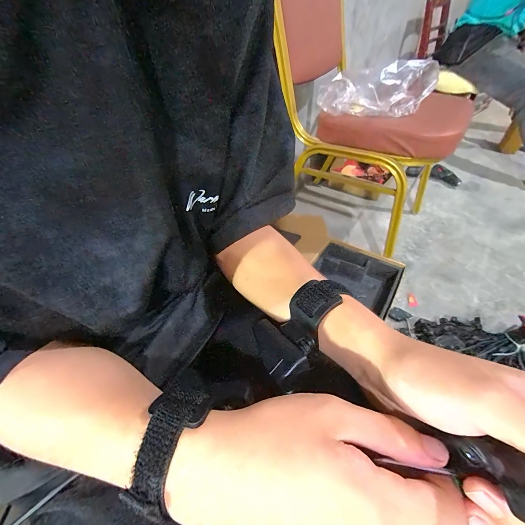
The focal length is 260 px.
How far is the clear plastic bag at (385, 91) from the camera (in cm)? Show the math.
Edge pixels: (318, 91), (435, 86)
True size ≈ 30.0 cm
Apparent size = √((435 − 318)² + (91 − 86)²) = 117 px
Distance from the camera = focal length × true size ÷ apparent size = 260 × 30.0 ÷ 117 = 66.7 cm
